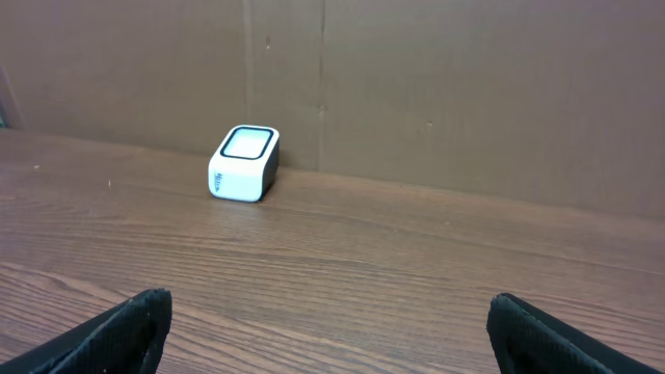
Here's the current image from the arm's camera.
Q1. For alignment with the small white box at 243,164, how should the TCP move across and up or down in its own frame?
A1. The in-plane displacement from the gripper axis to the small white box at 243,164 amounts to 13.5 centimeters left and 11.5 centimeters down.

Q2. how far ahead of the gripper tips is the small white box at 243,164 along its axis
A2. 41.2 centimeters ahead.

